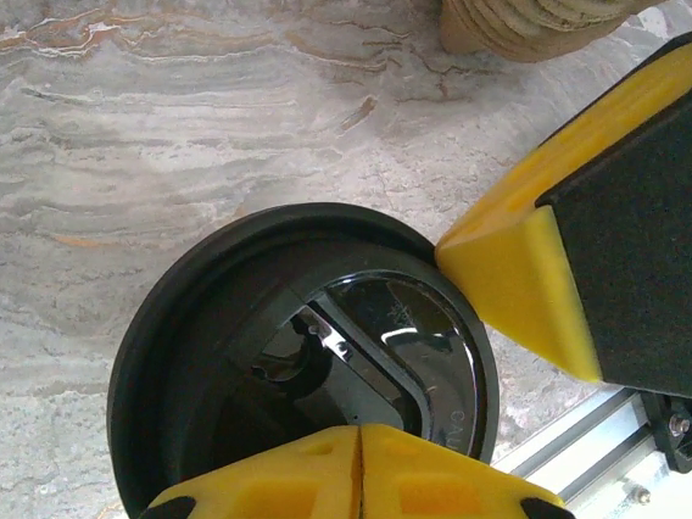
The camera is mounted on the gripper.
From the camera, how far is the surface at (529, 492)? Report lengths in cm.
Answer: about 6.3 cm
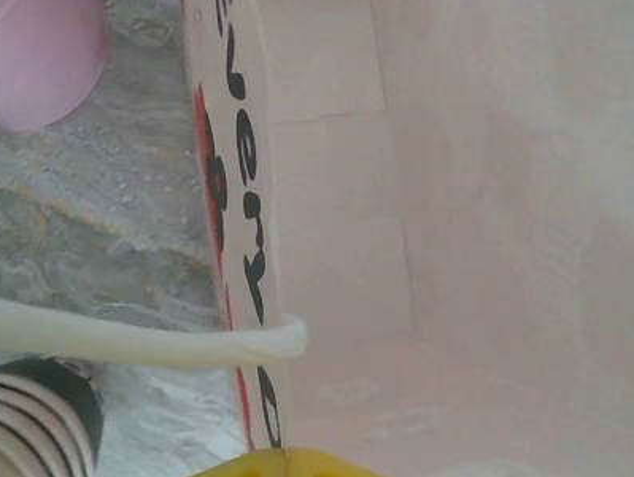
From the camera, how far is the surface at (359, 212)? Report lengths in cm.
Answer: about 35.4 cm
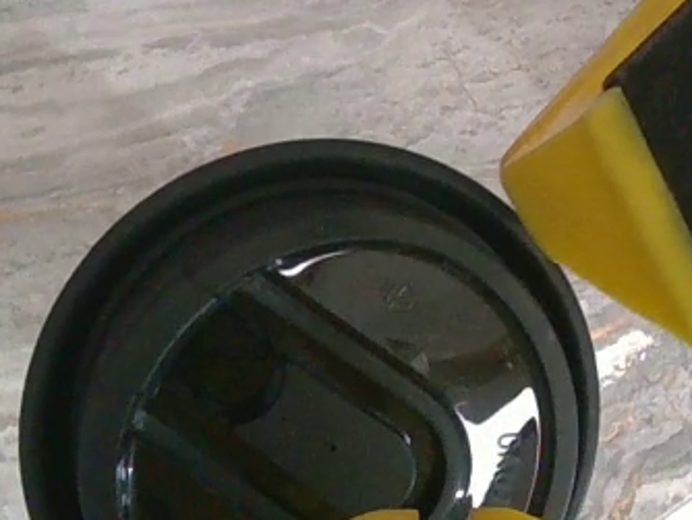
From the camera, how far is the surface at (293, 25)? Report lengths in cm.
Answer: about 24.1 cm
